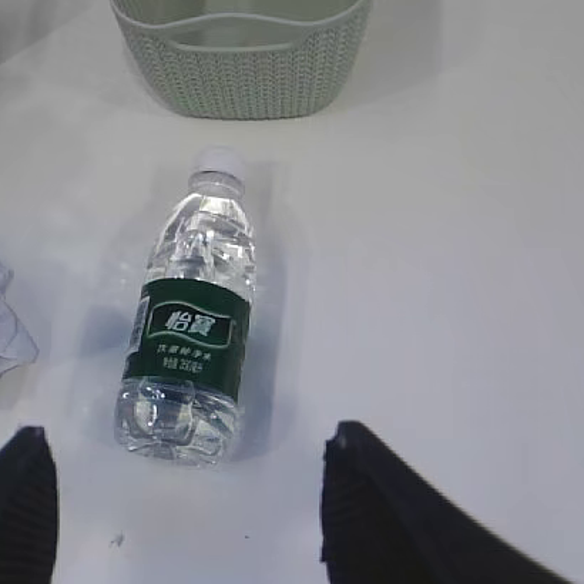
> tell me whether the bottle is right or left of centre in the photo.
left
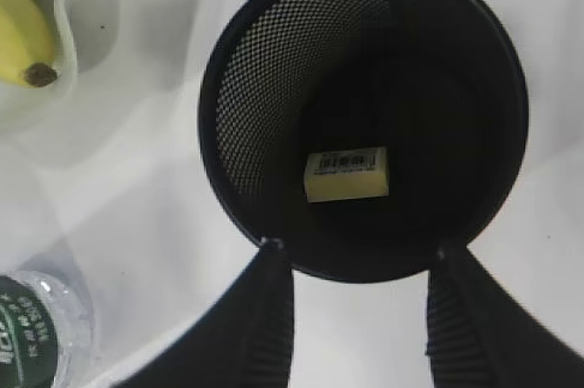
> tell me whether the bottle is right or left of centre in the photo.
left
